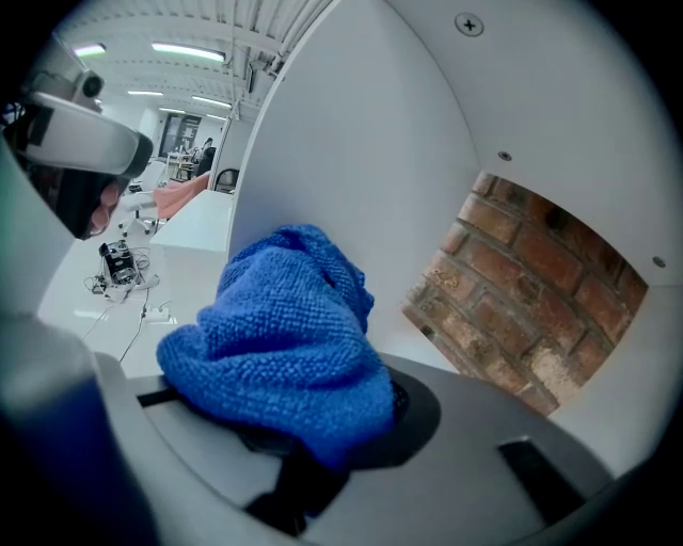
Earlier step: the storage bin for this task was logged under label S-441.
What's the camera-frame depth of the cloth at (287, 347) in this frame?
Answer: Approximately 5.2 cm.
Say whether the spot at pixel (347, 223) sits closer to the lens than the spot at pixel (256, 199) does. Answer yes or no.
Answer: no
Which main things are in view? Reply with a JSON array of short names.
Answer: ["blue cloth", "white panels", "screws", "brick wall", "ceiling lights", "cables on the floor", "pink fabric"]
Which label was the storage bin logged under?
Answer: The storage bin was logged under label S-441.
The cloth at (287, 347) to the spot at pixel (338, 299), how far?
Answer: 3.1 cm
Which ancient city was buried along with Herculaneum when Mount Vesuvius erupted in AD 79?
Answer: Pompeii was buried along with Herculaneum in that eruption.
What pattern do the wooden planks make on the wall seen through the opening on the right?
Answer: It's brick, not wooden planks.
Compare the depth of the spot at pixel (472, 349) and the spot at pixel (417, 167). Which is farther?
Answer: The spot at pixel (472, 349) is deeper.
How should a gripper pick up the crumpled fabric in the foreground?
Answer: Pinch a raised fold near the top and lift it gently straight up.
